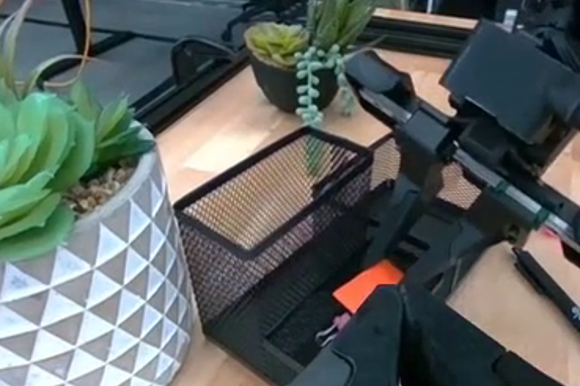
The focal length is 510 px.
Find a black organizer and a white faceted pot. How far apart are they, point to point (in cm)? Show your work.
Black organizer: pixel (297, 233), depth: about 24.9 cm
White faceted pot: pixel (57, 330), depth: about 20.3 cm
Difference across the image: about 10.1 cm
Depth difference = 24.9 - 20.3 = 4.6 cm
Straight-line distance = sqrt(difference across the image^2 + depth difference^2) = sqrt(10.1^2 + 4.6^2) = 11.1 cm
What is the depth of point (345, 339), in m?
0.08
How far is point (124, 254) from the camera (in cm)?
21.2
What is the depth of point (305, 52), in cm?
49.0
